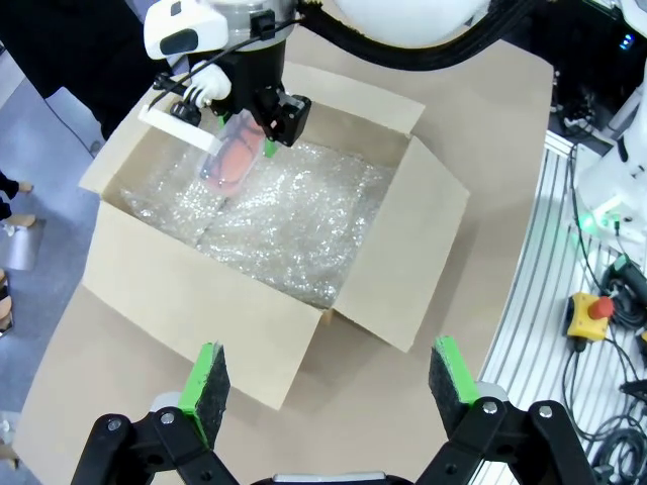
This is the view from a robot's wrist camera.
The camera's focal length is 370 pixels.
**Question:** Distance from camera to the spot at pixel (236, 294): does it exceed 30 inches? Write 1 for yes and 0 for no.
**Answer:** 0

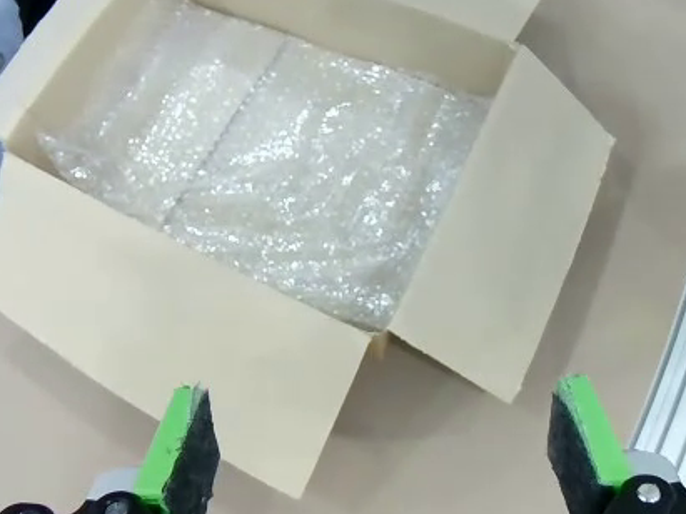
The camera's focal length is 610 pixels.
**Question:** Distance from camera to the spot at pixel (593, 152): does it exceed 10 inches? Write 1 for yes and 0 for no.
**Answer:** 1

